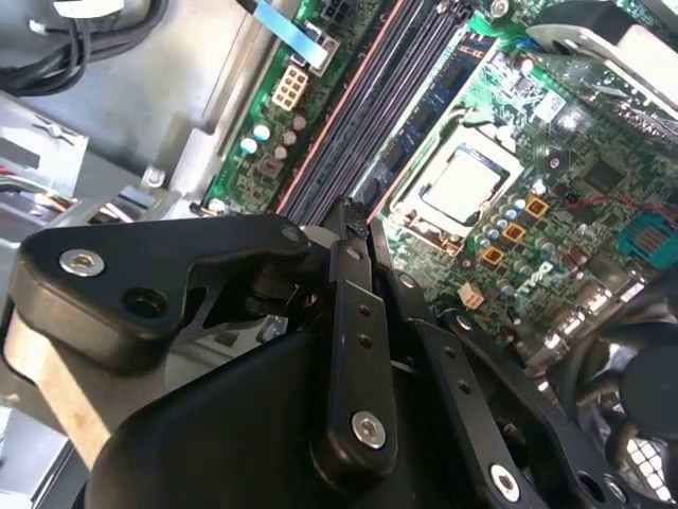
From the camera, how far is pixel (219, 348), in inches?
11.9
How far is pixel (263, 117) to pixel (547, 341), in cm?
22.3
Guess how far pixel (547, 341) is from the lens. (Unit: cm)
27.1
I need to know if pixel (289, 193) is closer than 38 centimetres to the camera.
yes
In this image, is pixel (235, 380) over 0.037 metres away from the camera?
yes
